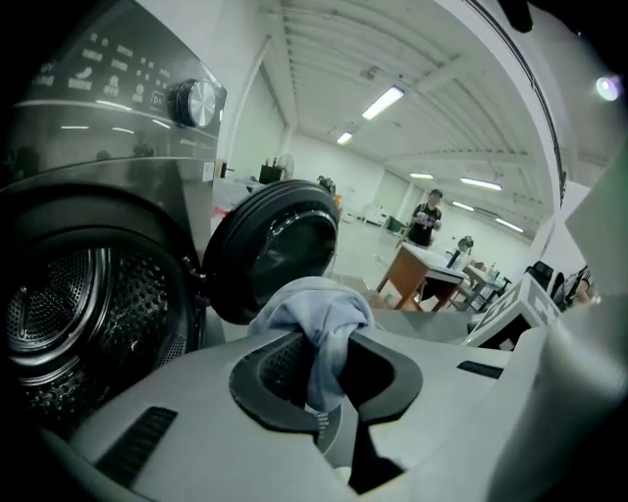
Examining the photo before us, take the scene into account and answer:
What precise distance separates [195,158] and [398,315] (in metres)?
1.336

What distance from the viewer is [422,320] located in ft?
3.285

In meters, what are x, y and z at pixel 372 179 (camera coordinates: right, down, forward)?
(2.209, -2.787, 5.358)

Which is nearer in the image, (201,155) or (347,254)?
(201,155)

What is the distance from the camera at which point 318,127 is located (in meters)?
4.074

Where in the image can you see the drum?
(59, 304)

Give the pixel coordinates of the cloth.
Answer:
(315, 315)

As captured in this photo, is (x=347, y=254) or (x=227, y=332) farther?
(x=347, y=254)

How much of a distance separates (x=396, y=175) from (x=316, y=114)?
3.963m

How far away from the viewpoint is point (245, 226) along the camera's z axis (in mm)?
250

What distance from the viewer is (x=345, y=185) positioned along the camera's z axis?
17.940ft

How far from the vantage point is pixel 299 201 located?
31.7 centimetres

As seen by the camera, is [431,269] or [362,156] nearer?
[431,269]

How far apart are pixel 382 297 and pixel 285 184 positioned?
4.585 ft

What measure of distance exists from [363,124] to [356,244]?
3.083m

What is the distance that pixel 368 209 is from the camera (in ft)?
18.915

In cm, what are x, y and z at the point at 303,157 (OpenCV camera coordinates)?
(-47.3, -342.0, 493.0)

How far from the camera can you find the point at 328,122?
3.481 meters

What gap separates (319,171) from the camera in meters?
5.206
